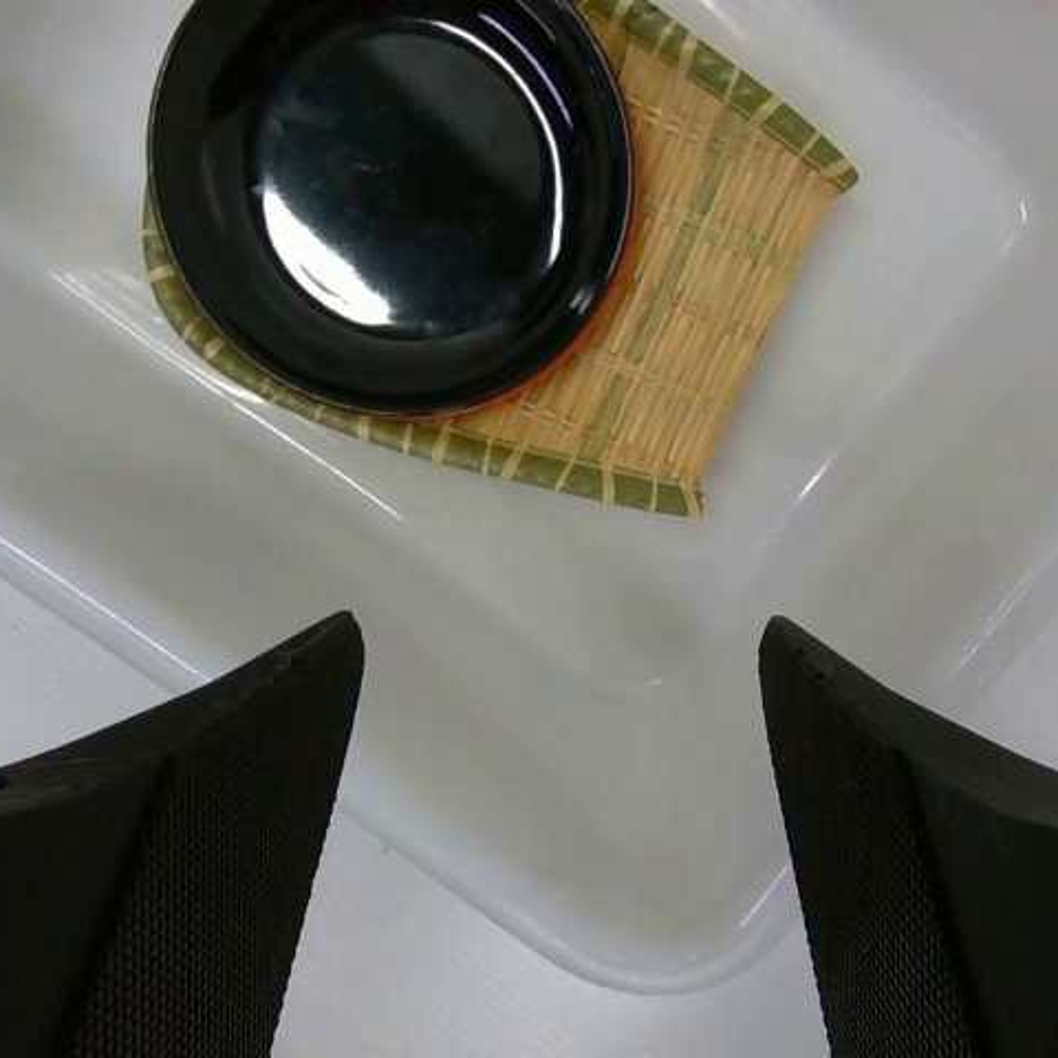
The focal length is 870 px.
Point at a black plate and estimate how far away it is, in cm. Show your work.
Position in the image: (393, 177)
Opposite edges: (157, 208), (631, 208)
Size in pixels = 631 − 157 = 474 px
Actual size ≈ 15.1 cm
Depth = focal length × actual size ÷ size in pixels = 870 × 15.1 ÷ 474 = 27.7 cm
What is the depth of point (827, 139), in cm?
30.5
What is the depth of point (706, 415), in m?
0.299
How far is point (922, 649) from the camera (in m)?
0.226
